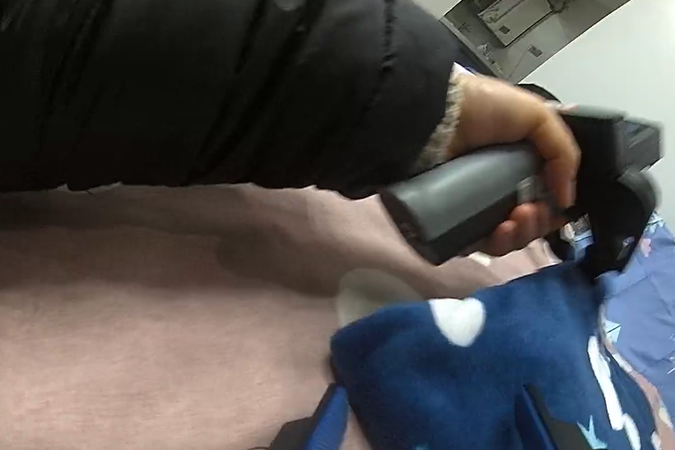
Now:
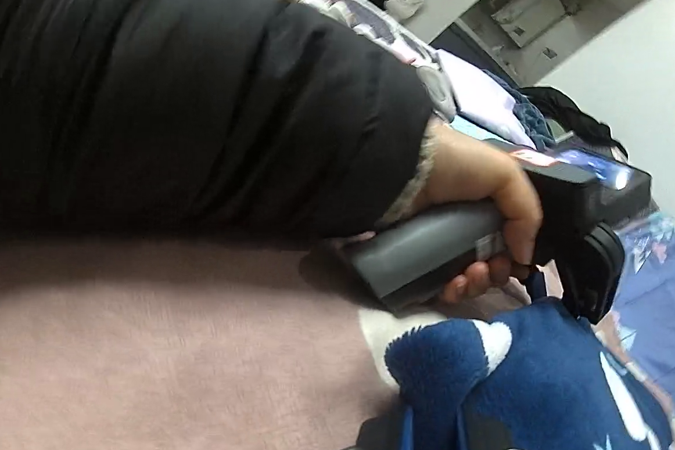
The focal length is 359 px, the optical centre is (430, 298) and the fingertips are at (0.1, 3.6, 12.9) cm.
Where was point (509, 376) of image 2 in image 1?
[493, 350]
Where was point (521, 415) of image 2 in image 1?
[507, 391]
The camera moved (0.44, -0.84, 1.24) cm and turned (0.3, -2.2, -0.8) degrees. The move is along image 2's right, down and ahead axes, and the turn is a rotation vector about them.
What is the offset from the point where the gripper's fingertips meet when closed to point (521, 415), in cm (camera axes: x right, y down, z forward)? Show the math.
In image 1: (507, 391)
Lens distortion: too large to triangulate
Estimated depth ≈ 12.0 cm
Right of the camera ≈ 3.3 cm
Down from the camera ≈ 4.2 cm
From the fingertips = (right, down, depth) − fingertips = (3.3, 4.2, 12.0) − (0.1, 3.6, 12.9) = (3.2, 0.6, -0.9) cm
If I closed now, would that point be between the fingertips? maybe
